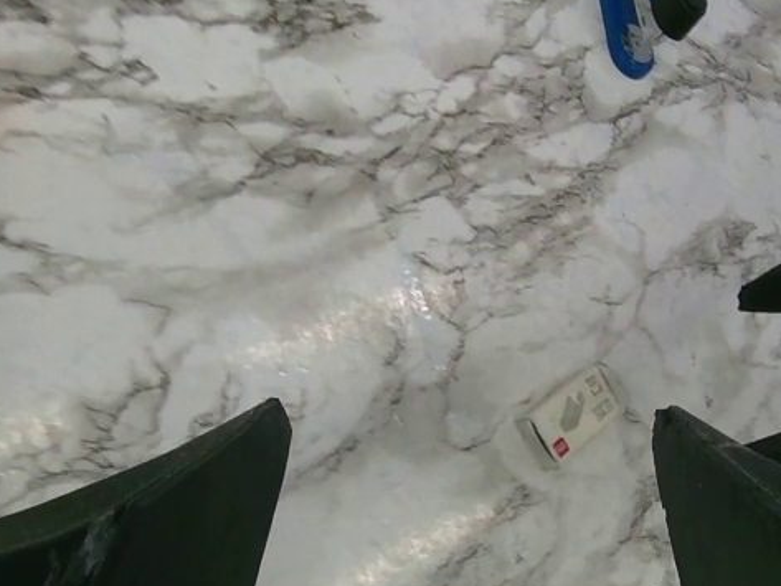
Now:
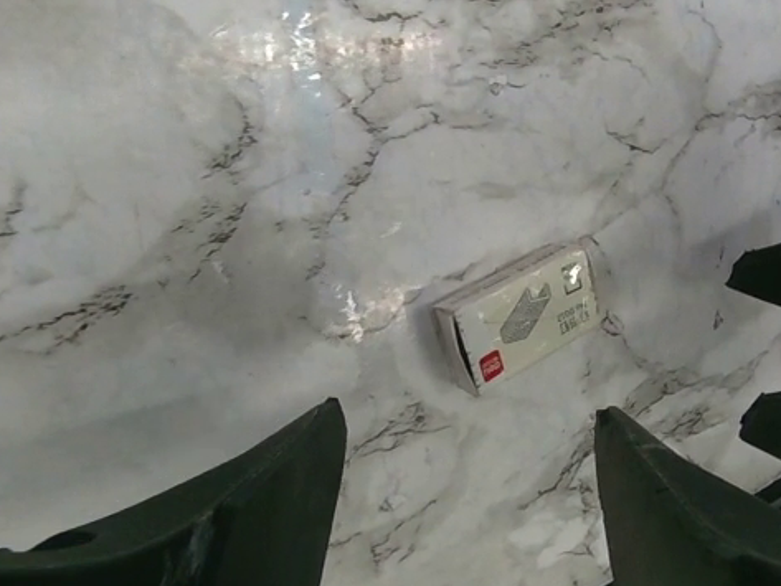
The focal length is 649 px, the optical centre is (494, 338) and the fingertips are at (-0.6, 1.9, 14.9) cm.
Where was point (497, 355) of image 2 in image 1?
[563, 440]
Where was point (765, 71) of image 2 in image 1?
[678, 238]
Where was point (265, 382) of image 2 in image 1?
[431, 481]
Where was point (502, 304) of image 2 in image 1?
[556, 407]
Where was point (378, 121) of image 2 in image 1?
[461, 323]
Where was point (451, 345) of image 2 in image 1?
[533, 441]
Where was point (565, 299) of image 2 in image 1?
[594, 398]
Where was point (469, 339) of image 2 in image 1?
[543, 431]
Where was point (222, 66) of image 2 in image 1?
[381, 314]
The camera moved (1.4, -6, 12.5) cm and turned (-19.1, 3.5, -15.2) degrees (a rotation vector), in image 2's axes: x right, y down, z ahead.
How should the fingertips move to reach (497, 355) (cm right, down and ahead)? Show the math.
In image 1: (563, 440)
Lens distortion: small
Without the rotation = (563, 440) rotated by (19.1, -3.5, 15.2) degrees = (523, 233)
Disparity in y = 233 − 355 = -122 px
Pixels from centre = 233 − 338 = -105 px
Depth = (focal length × move down − pixels from centre × move ahead) / disparity = (649 × (-6) − (-105) × 12.5) / (-122) = (-3894 − (-1312.5)) / (-122) = -2581.5 / (-122) = 21.2 cm
Right of the camera = (x − centre x) × depth / focal length = (497 − 494) × 21.2 / 649 = 0.1 cm
Down from the camera = (y − centre y) × depth / focal length = (355 − 338) × 21.2 / 649 = 0.6 cm
From the fingertips = (right, down, depth) − fingertips = (0.1, 0.6, 21.2) − (-0.6, 1.9, 14.9) = (0.7, -1.3, 6.3) cm
Is that point where the fingertips would close? no
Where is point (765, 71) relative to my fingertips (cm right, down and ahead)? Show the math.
In image 1: (678, 238)
Lens distortion: small
Without the rotation = (678, 238) rotated by (19.1, -3.5, 15.2) degrees = (704, 56)
Disparity in x = 704 − 765 = -61 px
Pixels from centre = 704 − 494 = 210 px
Depth = (focal length × move right − pixels from centre × move ahead) / disparity = (649 × 1.4 − 210 × 12.5) / (-61) = (908.6 − 2625) / (-61) = -1716.4 / (-61) = 28.1 cm
Right of the camera = (x − centre x) × depth / focal length = (765 − 494) × 28.1 / 649 = 11.7 cm
Down from the camera = (y − centre y) × depth / focal length = (71 − 338) × 28.1 / 649 = -11.6 cm
From the fingertips = (right, down, depth) − fingertips = (11.7, -11.6, 28.1) − (-0.6, 1.9, 14.9) = (12.3, -13.5, 13.2) cm
Is that point where the fingertips would close? no
